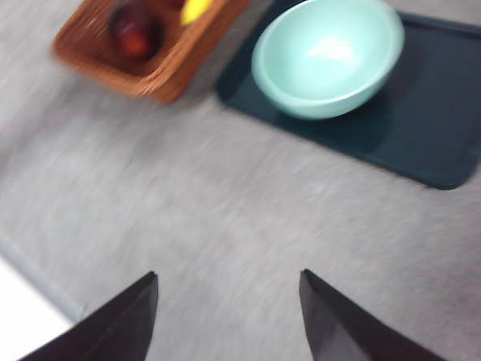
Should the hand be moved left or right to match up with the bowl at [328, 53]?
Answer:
Pretty sure it's right.
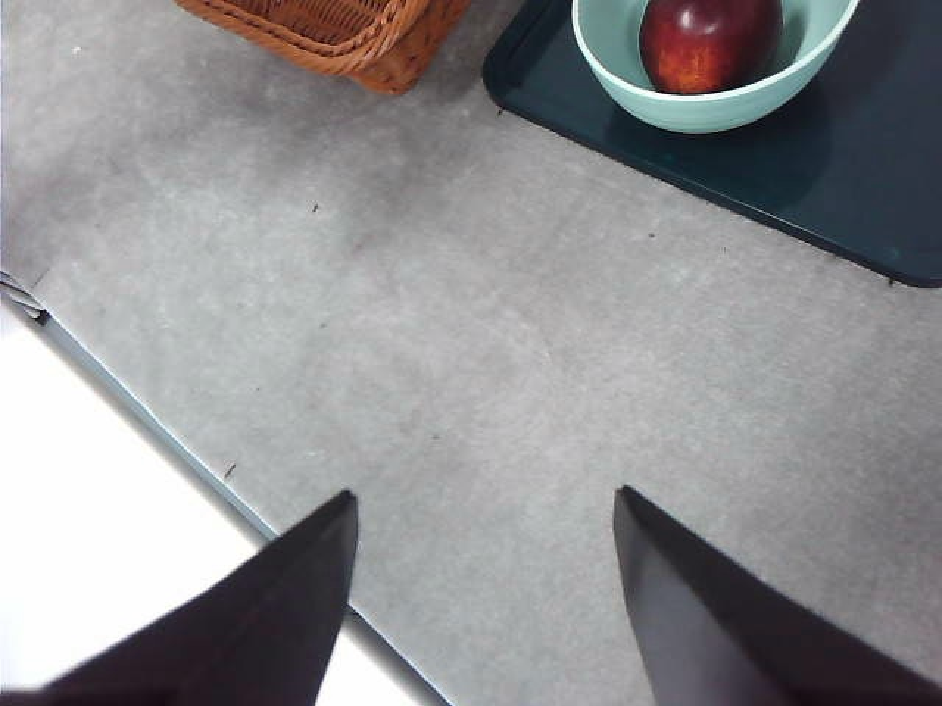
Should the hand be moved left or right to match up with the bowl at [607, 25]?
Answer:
Pretty sure it's right.
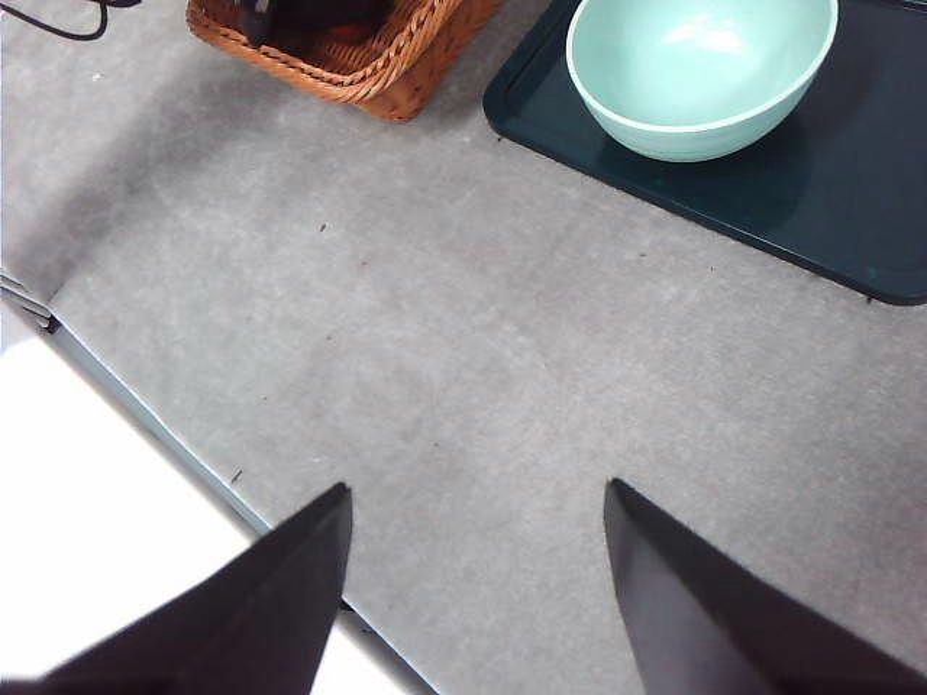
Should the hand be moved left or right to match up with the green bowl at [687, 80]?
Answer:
Pretty sure it's right.
